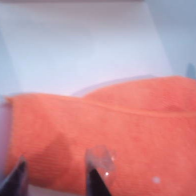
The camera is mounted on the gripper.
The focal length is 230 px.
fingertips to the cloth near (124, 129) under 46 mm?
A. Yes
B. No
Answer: B
